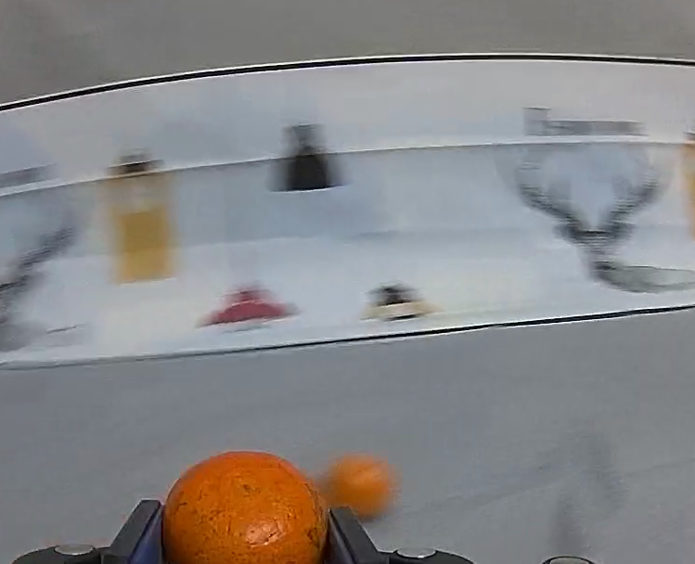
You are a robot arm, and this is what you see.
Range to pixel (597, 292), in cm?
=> 63.2 centimetres
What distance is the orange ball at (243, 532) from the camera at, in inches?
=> 4.5 inches
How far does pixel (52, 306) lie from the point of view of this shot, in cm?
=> 63.8 centimetres
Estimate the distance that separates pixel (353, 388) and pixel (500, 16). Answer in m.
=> 0.405 metres
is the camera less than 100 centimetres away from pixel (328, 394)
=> Yes
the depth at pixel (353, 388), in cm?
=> 51.0 centimetres
